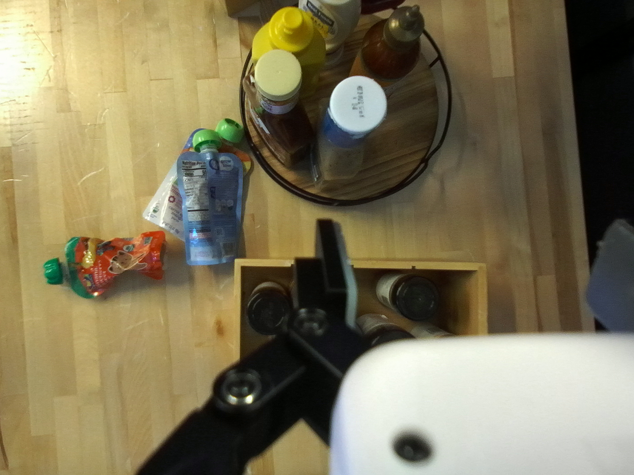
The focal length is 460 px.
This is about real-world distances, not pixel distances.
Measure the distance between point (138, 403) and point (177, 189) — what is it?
0.26 m

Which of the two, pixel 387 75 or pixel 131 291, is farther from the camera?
pixel 131 291

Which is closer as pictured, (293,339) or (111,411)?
(293,339)

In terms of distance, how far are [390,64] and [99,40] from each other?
355mm

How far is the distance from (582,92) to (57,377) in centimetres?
90.9

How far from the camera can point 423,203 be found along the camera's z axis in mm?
578

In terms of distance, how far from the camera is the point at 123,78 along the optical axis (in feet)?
1.77

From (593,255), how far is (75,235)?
64.7cm

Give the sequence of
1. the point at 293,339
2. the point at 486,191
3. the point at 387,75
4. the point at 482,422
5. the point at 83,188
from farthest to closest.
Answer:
the point at 486,191 → the point at 83,188 → the point at 387,75 → the point at 293,339 → the point at 482,422

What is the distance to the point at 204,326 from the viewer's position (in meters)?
0.55

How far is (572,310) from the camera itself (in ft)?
1.96

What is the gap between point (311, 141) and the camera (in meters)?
0.49

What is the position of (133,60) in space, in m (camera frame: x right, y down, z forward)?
(-0.222, -0.215, 0.540)

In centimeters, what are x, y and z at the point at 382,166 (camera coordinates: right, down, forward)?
(7.6, -8.3, 54.8)

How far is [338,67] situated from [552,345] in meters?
0.50

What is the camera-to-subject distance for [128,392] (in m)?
0.54

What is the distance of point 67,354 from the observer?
0.53 meters

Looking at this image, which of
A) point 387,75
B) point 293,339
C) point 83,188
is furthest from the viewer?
point 83,188

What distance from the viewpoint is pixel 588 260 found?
600mm

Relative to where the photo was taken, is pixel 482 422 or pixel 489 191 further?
pixel 489 191

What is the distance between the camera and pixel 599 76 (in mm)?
780

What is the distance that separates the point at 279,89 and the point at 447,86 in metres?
0.28

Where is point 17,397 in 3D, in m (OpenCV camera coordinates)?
(-0.353, 0.190, 0.523)
